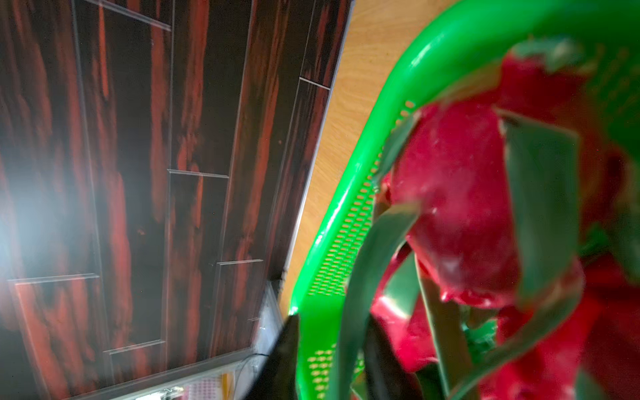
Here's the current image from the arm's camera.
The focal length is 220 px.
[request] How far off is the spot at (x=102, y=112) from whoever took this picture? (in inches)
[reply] From the lens, the spot at (x=102, y=112) is about 14.4 inches away.
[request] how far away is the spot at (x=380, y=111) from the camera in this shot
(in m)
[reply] From the viewpoint of this photo, the spot at (x=380, y=111) is 0.183 meters away.
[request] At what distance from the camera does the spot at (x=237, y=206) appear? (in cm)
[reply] The depth of the spot at (x=237, y=206) is 54.2 centimeters.
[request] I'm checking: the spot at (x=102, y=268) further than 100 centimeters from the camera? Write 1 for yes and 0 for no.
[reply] 0
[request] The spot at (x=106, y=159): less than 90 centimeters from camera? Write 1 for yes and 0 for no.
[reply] 1
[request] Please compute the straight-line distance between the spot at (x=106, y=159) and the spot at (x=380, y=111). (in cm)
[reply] The spot at (x=106, y=159) and the spot at (x=380, y=111) sit about 47.9 centimeters from each other.
